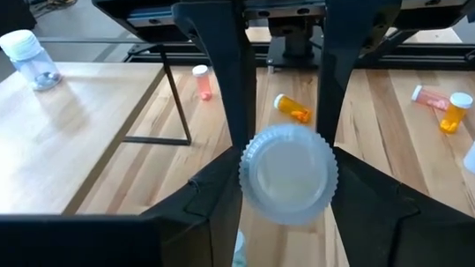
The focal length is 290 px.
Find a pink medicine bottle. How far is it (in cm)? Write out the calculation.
Position in the image: (200, 71)
Edge pixels: (199, 65), (204, 100)
Apparent size = sqrt((204 - 199)**2 + (100 - 65)**2) = 35 px
Physical size ~ 6.7 cm
Distance from the camera = focal length * physical size / apparent size = 290 * 6.7 / 35 = 55.5 cm
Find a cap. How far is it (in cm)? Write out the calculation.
Position in the image: (288, 175)
Edge pixels: (288, 124), (288, 224)
Apparent size = 224 - 124 = 100 px
Physical size ~ 3.2 cm
Distance from the camera = focal length * physical size / apparent size = 290 * 3.2 / 100 = 9.3 cm
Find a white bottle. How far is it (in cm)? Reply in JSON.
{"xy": [19, 43], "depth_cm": 30.6}
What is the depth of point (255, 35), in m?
0.707
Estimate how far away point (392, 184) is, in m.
0.075
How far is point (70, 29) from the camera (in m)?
2.896
